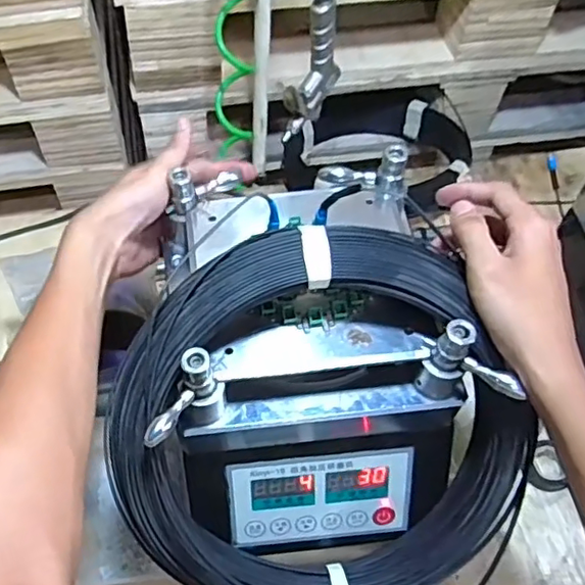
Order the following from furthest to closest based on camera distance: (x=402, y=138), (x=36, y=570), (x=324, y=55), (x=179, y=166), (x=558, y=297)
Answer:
(x=402, y=138)
(x=324, y=55)
(x=179, y=166)
(x=558, y=297)
(x=36, y=570)

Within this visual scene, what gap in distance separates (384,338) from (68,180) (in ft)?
2.453

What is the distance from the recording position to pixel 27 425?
0.320 metres

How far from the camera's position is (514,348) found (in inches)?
16.03

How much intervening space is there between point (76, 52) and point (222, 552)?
683mm

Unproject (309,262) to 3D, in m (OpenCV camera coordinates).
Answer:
(0.009, -0.016, 0.404)

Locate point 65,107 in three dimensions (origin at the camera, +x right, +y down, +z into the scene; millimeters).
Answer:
(-334, -261, 894)

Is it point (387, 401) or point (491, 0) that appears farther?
point (491, 0)

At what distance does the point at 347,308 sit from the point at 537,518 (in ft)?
1.197

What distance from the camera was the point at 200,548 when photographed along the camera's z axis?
1.416ft

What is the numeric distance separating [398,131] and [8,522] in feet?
2.894

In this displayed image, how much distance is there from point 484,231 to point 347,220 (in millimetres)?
145

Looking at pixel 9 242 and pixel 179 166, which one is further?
pixel 9 242

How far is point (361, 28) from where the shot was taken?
3.294 feet

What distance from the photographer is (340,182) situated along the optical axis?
0.544 metres

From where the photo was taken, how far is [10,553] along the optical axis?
0.267 metres

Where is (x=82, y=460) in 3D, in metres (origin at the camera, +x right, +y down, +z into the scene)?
(-0.129, 0.103, 0.341)

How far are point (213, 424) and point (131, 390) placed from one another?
0.070 meters

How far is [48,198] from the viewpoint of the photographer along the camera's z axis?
108.1cm

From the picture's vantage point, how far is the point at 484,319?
41.9 centimetres

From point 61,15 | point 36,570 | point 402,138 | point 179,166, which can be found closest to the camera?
point 36,570

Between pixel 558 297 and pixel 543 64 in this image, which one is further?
pixel 543 64

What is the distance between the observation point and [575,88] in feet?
3.780
